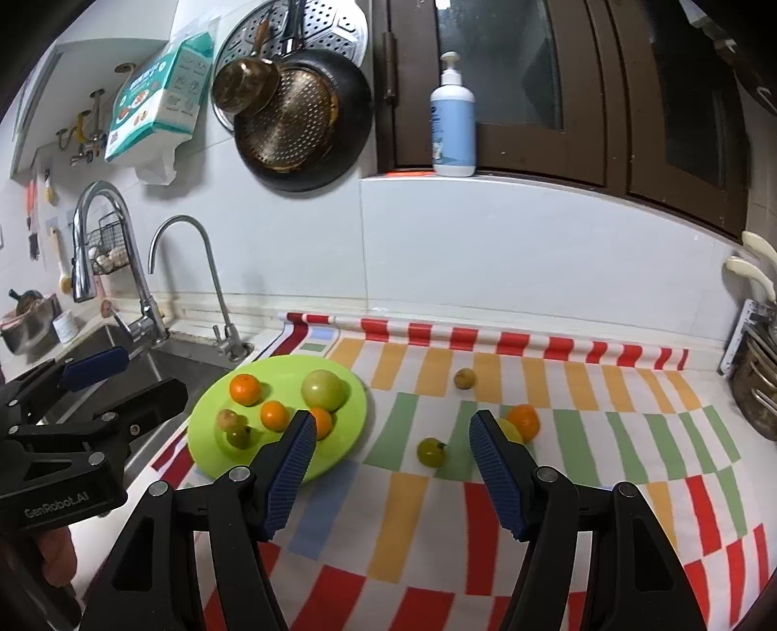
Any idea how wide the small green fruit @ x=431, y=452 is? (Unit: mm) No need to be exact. 28 mm
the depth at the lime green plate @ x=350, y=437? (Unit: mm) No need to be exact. 283 mm
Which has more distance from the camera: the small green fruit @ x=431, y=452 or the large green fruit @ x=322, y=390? the large green fruit
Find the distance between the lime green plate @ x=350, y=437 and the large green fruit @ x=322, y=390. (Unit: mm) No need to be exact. 62 mm
